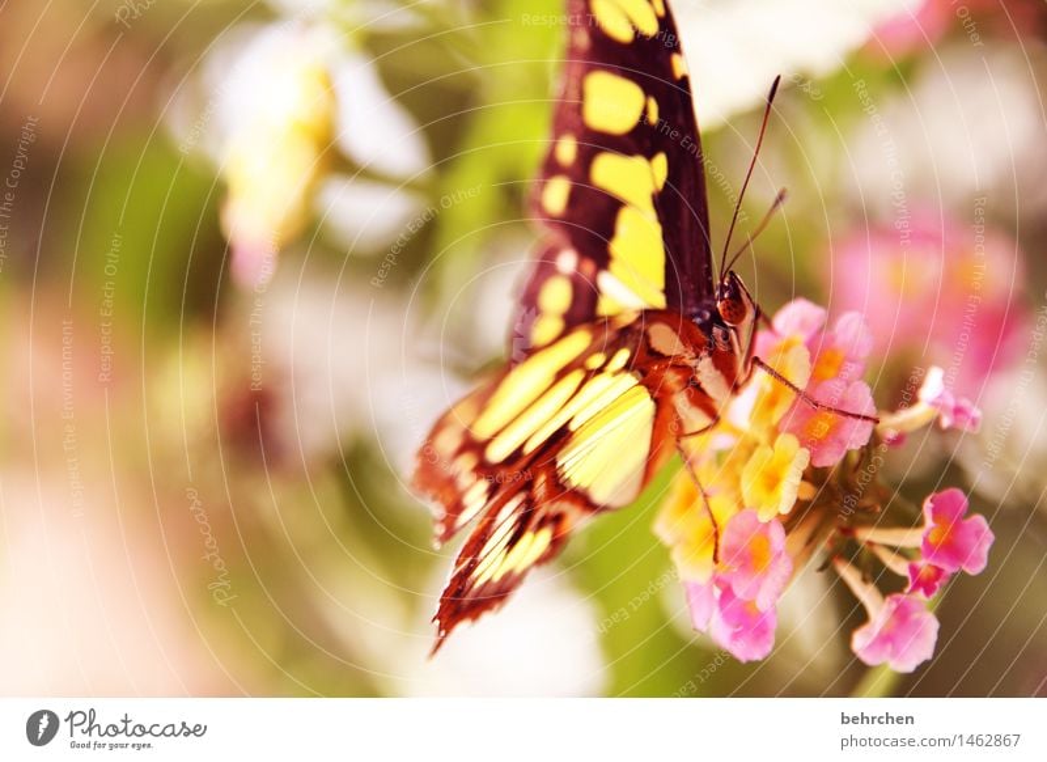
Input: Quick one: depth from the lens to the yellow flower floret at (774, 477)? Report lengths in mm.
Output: ~108 mm.
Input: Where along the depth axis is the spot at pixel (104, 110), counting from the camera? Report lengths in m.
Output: ~0.103 m.
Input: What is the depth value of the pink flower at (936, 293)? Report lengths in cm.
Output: ~11.2 cm.
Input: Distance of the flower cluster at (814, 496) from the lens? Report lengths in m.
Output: ~0.109 m.
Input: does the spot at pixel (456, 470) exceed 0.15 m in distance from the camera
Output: Nope.
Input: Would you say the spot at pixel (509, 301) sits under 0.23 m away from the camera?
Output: Yep.
